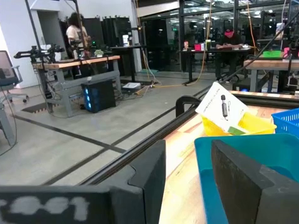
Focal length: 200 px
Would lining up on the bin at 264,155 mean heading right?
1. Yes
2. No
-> 1. Yes
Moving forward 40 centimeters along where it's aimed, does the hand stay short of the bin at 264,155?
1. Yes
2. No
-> 2. No
